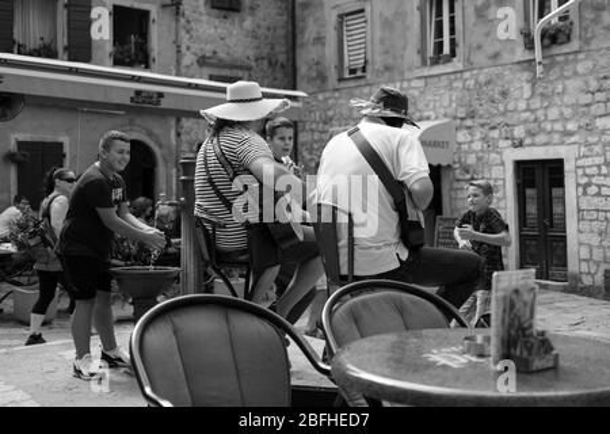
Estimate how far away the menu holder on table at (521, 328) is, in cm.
192.4
